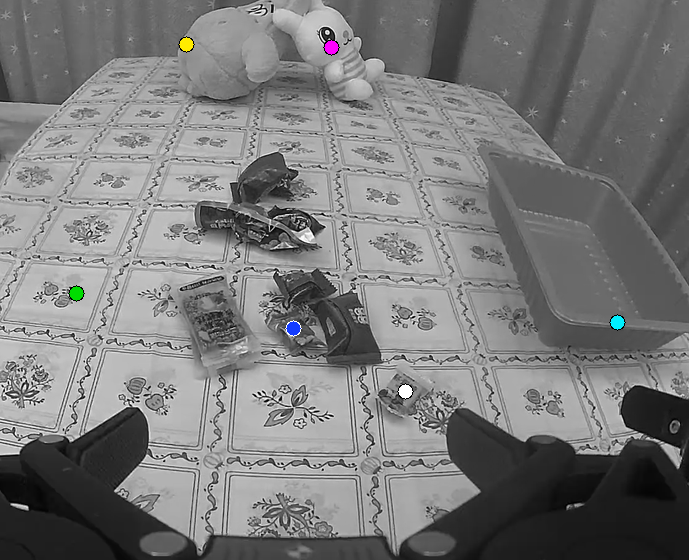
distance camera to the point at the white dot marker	31.6 cm
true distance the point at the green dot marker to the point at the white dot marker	27.5 cm
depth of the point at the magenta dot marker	61.7 cm
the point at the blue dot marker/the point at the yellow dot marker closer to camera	the point at the blue dot marker
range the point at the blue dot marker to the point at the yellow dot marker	48.7 cm
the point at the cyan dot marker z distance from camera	33.4 cm
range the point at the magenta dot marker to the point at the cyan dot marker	52.8 cm
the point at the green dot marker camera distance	33.7 cm
